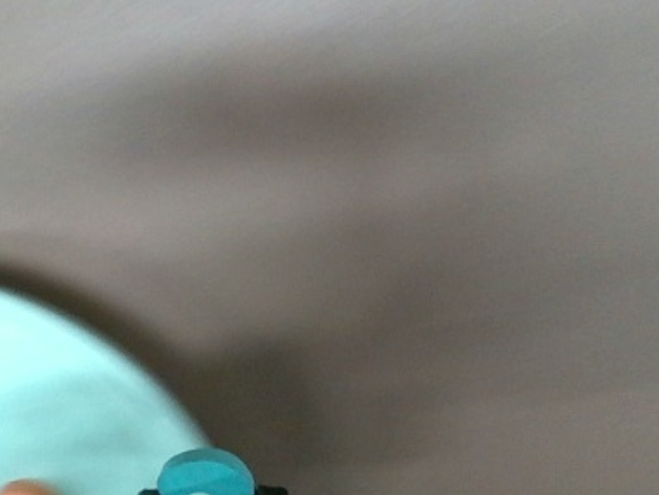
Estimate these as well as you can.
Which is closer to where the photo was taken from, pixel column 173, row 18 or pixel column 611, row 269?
pixel column 173, row 18
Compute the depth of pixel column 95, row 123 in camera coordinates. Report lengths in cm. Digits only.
18.4
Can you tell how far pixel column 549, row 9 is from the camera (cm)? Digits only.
18.4
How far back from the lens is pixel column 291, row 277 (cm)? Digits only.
20.1
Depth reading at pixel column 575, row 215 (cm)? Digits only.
20.0
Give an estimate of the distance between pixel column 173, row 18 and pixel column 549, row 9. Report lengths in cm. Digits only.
9.8
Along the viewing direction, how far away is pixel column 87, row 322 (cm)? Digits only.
20.0
